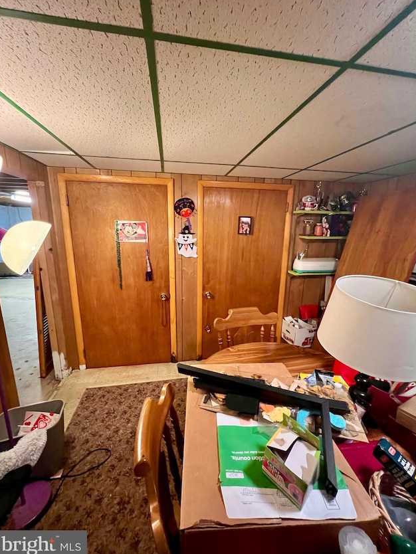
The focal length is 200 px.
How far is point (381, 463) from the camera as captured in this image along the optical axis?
70cm

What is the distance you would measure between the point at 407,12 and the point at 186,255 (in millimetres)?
1918

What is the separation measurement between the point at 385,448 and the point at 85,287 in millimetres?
2445

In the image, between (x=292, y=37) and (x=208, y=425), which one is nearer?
(x=292, y=37)

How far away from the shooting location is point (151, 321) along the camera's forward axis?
2.34 meters

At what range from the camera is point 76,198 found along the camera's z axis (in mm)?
1980

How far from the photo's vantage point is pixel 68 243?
6.65 feet

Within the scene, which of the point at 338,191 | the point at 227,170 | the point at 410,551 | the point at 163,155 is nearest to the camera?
the point at 410,551

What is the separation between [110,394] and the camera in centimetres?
201

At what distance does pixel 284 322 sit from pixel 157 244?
1.71 m

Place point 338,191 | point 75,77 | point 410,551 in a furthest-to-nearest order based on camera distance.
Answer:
point 338,191 > point 75,77 > point 410,551

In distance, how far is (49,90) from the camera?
81 cm

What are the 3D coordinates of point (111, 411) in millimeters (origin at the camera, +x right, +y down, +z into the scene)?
(-858, 1203, 1828)

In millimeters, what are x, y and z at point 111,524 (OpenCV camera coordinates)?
(-535, 1370, 1131)

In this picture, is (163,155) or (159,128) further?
(163,155)

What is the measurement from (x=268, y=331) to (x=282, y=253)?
103cm

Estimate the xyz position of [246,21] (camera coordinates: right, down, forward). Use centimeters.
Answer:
(10, -67, 54)

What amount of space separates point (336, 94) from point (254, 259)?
1603 millimetres

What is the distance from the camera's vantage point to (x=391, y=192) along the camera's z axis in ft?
6.29

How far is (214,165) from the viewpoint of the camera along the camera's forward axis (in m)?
1.79

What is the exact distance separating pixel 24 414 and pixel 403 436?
88.1 inches

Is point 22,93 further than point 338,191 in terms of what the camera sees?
No

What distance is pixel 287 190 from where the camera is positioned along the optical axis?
7.29ft
